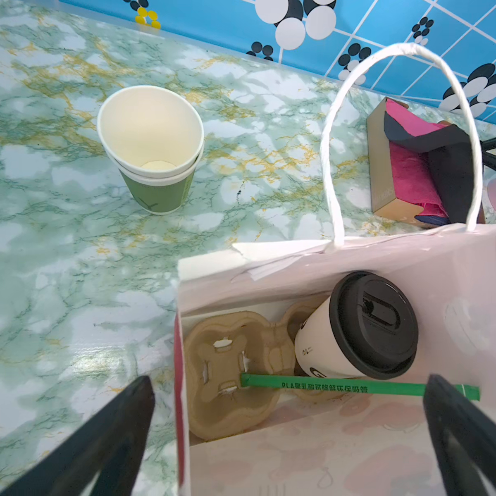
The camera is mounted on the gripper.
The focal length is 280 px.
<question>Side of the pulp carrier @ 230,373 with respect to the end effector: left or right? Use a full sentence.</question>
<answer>For alignment with the pulp carrier @ 230,373, the direction of travel is left.</answer>
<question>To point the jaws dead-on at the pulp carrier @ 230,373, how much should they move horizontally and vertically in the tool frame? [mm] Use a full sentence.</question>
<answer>To line the gripper up with the pulp carrier @ 230,373 in its own frame, it should move 59 mm to the left and 183 mm down.</answer>
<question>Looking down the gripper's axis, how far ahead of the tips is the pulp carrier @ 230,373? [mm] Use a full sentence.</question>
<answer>In the pointing direction, the distance still to close between the jaws and the pulp carrier @ 230,373 is 149 mm.</answer>
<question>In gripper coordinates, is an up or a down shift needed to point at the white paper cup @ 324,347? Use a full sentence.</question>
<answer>To aim directly at the white paper cup @ 324,347, the end effector must shift, in its own frame, down.</answer>
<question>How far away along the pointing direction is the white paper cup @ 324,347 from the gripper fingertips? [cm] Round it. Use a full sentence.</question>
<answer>The axial distance from the jaws to the white paper cup @ 324,347 is 12 cm.</answer>
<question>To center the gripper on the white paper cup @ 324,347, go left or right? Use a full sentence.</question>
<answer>The side of the gripper that the white paper cup @ 324,347 is on is the right.</answer>
